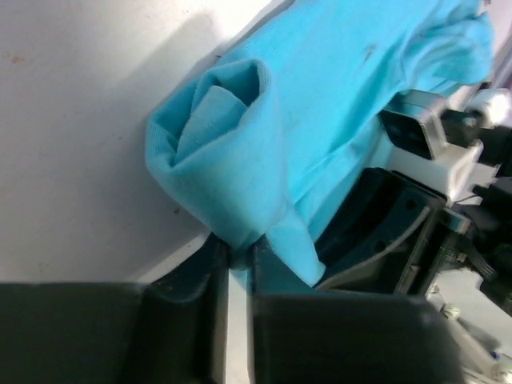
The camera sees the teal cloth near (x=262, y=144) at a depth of 4.2 inches.
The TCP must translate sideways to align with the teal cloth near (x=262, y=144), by 0.3 inches to the right.
